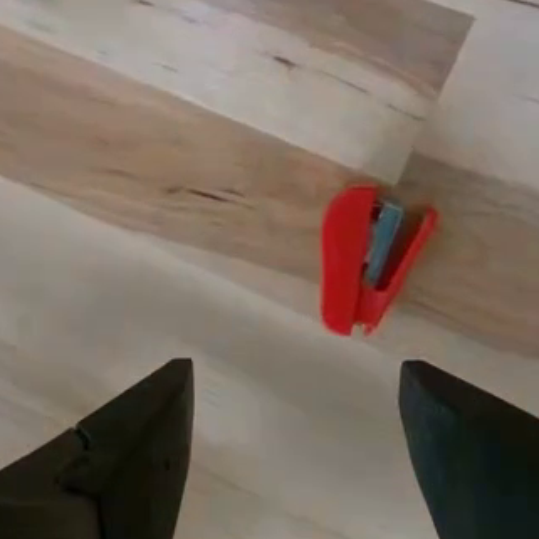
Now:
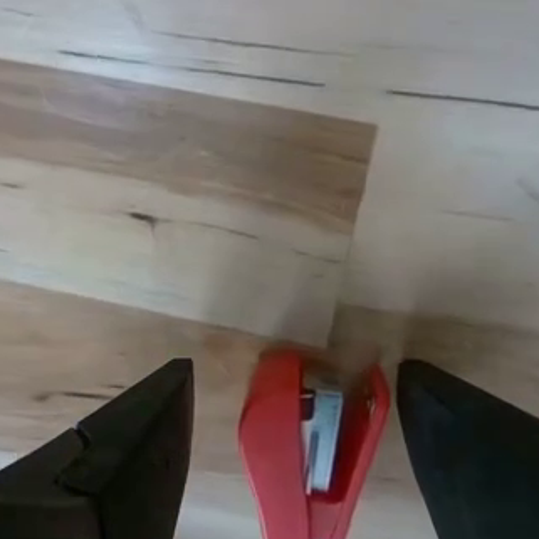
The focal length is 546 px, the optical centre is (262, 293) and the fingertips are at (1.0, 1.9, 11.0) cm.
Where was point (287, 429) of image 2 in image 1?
[359, 228]
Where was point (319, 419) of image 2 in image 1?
[382, 224]
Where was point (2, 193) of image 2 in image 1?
[183, 26]
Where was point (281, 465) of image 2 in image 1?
[348, 256]
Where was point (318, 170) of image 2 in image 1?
[420, 45]
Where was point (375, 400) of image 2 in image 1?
[422, 224]
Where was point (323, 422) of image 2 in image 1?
[384, 226]
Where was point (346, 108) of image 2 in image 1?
[453, 0]
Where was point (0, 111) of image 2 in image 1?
out of view
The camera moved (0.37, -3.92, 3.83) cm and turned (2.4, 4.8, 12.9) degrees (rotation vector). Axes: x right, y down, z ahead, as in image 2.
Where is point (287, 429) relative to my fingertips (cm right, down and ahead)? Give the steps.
Match in image 1: (359, 228)
Lens distortion: small
Without the rotation = (359, 228) rotated by (-2.4, -4.8, -12.9) degrees = (298, 237)
Shift in y = 237 − 429 = -192 px
Pixels from centre = 237 − 293 = -56 px
Depth = (focal length × move down − pixels from centre × move ahead) ÷ shift = (546 × (-3.92) − (-56) × 3.83) ÷ (-192) = (-2140.32 − (-214.48)) ÷ (-192) = -1925.84 ÷ (-192) = 10.0 cm
Right of the camera = (x − centre x) × depth ÷ focal length = (287 − 262) × 10.0 ÷ 546 = 0.5 cm
Down from the camera = (y − centre y) × depth ÷ focal length = (429 − 293) × 10.0 ÷ 546 = 2.5 cm
Offset = (right, down, depth) − fingertips = (0.5, 2.5, 10.0) − (1.0, 1.9, 11.0) = (-0.5, 0.6, -1.0) cm
If I closed now, would that point be between the fingertips? yes
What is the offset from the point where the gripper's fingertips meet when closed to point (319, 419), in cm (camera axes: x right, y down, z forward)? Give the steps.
Match in image 1: (382, 224)
Lens distortion: small
Without the rotation = (382, 224) rotated by (-2.4, -4.8, -12.9) degrees = (319, 228)
Shift in y = 228 − 419 = -191 px
Pixels from centre = 228 − 293 = -65 px
Depth = (focal length × move down − pixels from centre × move ahead) ÷ shift = (546 × (-3.92) − (-65) × 3.83) ÷ (-191) = (-2140.32 − (-248.95)) ÷ (-191) = -1891.37 ÷ (-191) = 9.9 cm
Right of the camera = (x − centre x) × depth ÷ focal length = (319 − 262) × 9.9 ÷ 546 = 1.0 cm
Down from the camera = (y − centre y) × depth ÷ focal length = (419 − 293) × 9.9 ÷ 546 = 2.3 cm
Offset = (right, down, depth) − fingertips = (1.0, 2.3, 9.9) − (1.0, 1.9, 11.0) = (0.0, 0.4, -1.1) cm
If I closed now, would that point be between the fingertips? yes
